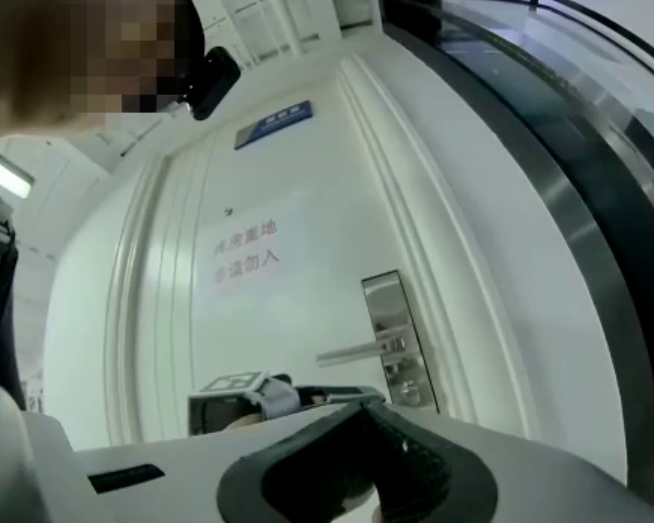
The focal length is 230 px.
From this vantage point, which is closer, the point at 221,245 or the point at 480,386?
the point at 480,386

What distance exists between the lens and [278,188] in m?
0.595

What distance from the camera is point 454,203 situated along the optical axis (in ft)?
1.172

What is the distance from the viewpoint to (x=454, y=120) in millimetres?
471

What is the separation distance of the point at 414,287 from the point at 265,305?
29.8 centimetres

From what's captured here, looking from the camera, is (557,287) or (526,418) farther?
(557,287)

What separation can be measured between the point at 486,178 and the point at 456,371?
372 mm

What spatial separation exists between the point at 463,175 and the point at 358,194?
0.226 m

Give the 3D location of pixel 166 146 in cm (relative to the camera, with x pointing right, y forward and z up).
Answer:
(-77.9, 96.2, 56.8)

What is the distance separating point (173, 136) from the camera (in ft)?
3.286

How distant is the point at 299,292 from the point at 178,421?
0.444m

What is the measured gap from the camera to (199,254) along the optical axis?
0.601 m

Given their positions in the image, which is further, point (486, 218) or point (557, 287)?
point (486, 218)

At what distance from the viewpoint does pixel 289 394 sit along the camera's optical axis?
168mm

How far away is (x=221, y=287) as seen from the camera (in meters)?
0.523

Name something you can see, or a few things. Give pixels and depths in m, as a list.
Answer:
- plate [397, 341]: 0.344 m

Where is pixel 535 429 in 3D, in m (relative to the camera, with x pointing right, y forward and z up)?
(0.275, 0.175, -0.217)

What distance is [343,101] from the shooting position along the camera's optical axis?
0.689m
